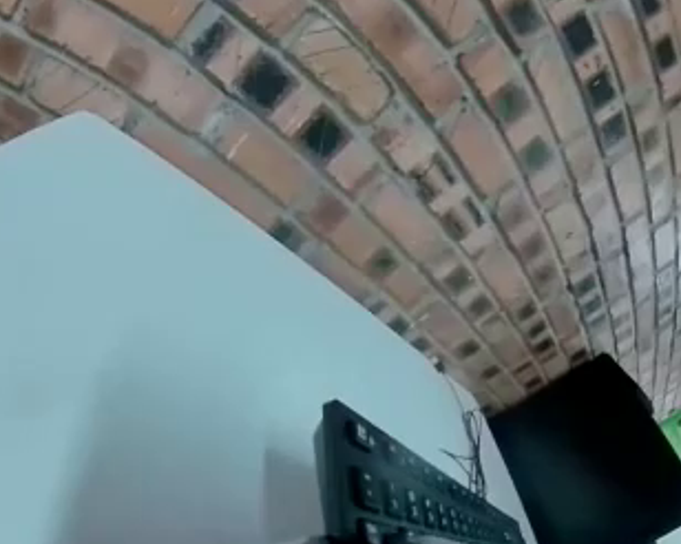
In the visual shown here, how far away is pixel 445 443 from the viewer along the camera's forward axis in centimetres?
39.8

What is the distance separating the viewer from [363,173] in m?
0.385

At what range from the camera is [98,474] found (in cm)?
11.0

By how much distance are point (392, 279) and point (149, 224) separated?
0.314 metres

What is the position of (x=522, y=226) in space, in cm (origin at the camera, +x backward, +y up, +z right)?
(-44.8, 7.3, 25.0)

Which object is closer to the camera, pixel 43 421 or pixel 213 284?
pixel 43 421

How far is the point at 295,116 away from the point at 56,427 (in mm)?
330

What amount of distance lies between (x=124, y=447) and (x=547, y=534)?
2.491 ft

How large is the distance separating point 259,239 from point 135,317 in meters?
0.207

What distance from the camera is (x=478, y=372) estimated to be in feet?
2.034

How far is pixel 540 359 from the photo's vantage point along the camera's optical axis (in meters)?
0.628

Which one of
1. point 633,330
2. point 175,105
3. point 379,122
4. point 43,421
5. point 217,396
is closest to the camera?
point 43,421

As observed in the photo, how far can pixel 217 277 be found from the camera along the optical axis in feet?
0.910

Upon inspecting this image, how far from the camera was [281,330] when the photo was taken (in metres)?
0.296

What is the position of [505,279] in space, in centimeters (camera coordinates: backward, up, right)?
(-49.6, -0.3, 25.3)

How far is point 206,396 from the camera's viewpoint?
0.187 meters

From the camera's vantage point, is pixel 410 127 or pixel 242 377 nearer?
pixel 242 377

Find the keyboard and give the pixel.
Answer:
(410, 494)
